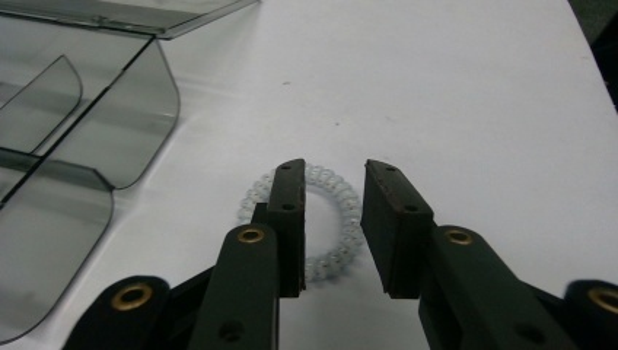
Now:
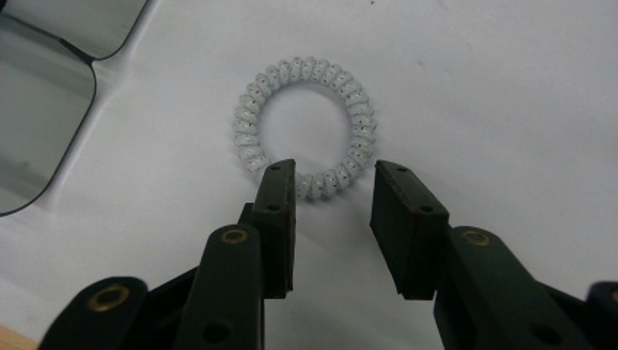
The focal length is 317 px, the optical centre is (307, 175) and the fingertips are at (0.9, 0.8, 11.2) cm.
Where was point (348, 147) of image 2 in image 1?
[343, 228]
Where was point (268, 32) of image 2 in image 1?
[260, 154]
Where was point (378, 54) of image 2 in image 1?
[351, 156]
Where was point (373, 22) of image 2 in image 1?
[342, 136]
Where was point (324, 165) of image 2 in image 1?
[325, 248]
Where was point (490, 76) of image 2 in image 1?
[443, 159]
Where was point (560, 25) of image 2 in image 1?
[481, 119]
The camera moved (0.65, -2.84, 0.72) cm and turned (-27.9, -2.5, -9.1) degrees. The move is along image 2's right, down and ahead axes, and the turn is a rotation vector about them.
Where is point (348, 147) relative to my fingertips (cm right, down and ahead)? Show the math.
In image 1: (343, 228)
Lens distortion: small
Without the rotation = (343, 228) rotated by (27.9, 2.5, 9.1) degrees = (362, 77)
Disparity in y = 77 − 147 = -70 px
Pixels from centre = 77 − 175 = -98 px
Depth = (focal length × move down − pixels from centre × move ahead) ÷ disparity = (317 × (-2.84) − (-98) × 0.72) ÷ (-70) = (-900.28 − (-70.56)) ÷ (-70) = -829.72 ÷ (-70) = 11.9 cm
Right of the camera = (x − centre x) × depth ÷ focal length = (348 − 307) × 11.9 ÷ 317 = 1.5 cm
Down from the camera = (y − centre y) × depth ÷ focal length = (147 − 175) × 11.9 ÷ 317 = -1.1 cm
Offset = (right, down, depth) − fingertips = (1.5, -1.1, 11.9) − (0.9, 0.8, 11.2) = (0.6, -1.9, 0.7) cm
Between the fingers? maybe
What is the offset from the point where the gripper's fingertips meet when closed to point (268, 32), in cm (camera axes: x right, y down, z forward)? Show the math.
In image 1: (260, 154)
Lens distortion: small
Without the rotation = (260, 154) rotated by (27.9, 2.5, 9.1) degrees = (286, -27)
Disparity in y = -27 − 32 = -59 px
Pixels from centre = -27 − 175 = -202 px
Depth = (focal length × move down − pixels from centre × move ahead) ÷ disparity = (317 × (-2.84) − (-202) × 0.72) ÷ (-59) = (-900.28 − (-145.44)) ÷ (-59) = -754.84 ÷ (-59) = 12.8 cm
Right of the camera = (x − centre x) × depth ÷ focal length = (268 − 307) × 12.8 ÷ 317 = -1.6 cm
Down from the camera = (y − centre y) × depth ÷ focal length = (32 − 175) × 12.8 ÷ 317 = -5.8 cm
Offset = (right, down, depth) − fingertips = (-1.6, -5.8, 12.8) − (0.9, 0.8, 11.2) = (-2.5, -6.6, 1.6) cm
Between the fingers? no
